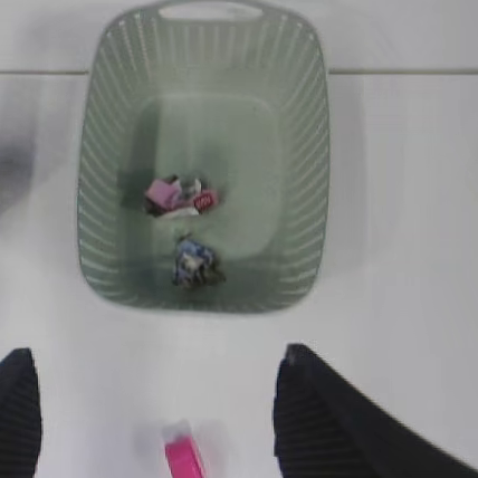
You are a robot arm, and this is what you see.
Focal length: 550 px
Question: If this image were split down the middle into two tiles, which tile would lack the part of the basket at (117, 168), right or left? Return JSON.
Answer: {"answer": "right"}

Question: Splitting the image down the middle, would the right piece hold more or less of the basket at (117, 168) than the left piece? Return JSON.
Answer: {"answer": "less"}

